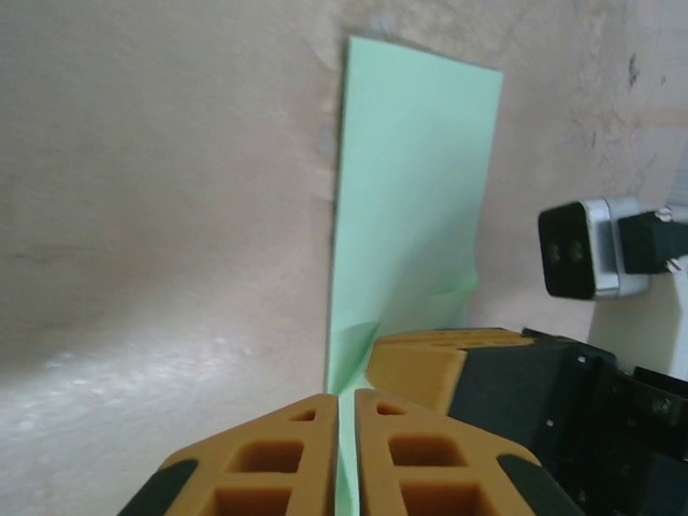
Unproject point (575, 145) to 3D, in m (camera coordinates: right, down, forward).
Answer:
(0.156, -0.072, 0.274)

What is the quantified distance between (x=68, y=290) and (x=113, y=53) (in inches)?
2.00

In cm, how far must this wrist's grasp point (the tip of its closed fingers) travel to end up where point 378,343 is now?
7.7

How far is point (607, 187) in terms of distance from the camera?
35.0 cm

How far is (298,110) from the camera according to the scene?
11.9 cm

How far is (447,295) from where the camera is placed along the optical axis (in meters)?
0.206

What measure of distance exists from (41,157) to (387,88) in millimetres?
102

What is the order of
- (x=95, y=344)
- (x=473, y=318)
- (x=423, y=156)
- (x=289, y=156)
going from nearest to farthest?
(x=95, y=344) → (x=289, y=156) → (x=423, y=156) → (x=473, y=318)

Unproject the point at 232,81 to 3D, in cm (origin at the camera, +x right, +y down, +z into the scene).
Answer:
(-2.6, -4.3, 10.3)

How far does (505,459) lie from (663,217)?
13.7 centimetres

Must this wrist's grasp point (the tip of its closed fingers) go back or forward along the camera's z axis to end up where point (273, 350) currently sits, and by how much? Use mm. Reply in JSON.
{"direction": "forward", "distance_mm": 43}

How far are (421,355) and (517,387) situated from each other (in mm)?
34

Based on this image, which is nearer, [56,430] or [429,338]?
[56,430]

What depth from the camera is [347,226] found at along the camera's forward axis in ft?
0.476

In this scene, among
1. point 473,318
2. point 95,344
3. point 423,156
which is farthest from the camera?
point 473,318

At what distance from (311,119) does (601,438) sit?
144mm

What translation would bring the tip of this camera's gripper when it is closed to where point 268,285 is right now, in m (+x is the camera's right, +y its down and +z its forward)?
(-0.023, -0.025, 0.034)

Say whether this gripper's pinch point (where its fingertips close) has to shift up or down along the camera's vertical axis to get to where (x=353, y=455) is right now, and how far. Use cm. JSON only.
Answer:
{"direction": "down", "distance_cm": 5.4}

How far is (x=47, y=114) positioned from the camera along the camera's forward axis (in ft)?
0.261

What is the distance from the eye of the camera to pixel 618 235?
16.1 cm

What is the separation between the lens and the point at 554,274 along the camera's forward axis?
0.625ft

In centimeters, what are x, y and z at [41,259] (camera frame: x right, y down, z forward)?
(-6.1, 0.1, 8.5)

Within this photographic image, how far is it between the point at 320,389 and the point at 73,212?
0.346 feet

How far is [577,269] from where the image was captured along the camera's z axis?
17.4cm

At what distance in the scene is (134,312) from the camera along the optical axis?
0.333ft

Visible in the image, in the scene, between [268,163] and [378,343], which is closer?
[268,163]

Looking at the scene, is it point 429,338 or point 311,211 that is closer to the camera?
point 311,211
